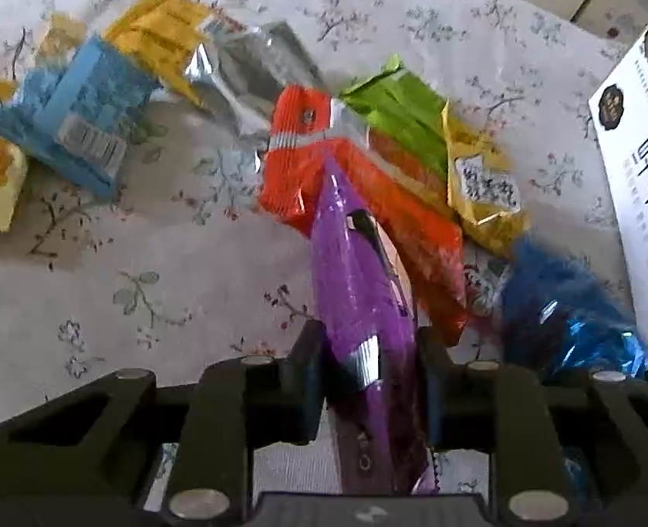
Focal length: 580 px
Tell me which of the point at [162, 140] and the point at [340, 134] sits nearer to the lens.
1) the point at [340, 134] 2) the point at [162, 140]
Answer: 1) the point at [340, 134]
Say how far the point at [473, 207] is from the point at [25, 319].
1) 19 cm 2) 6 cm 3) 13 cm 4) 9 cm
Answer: 1) 19 cm
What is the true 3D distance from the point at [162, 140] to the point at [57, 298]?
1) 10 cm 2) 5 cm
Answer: 1) 10 cm
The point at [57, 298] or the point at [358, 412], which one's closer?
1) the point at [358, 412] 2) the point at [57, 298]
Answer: 1) the point at [358, 412]
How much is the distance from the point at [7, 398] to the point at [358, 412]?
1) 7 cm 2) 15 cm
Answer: 2) 15 cm
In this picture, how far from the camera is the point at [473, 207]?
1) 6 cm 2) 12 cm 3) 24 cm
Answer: 3) 24 cm
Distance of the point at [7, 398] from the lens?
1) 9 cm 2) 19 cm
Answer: 2) 19 cm
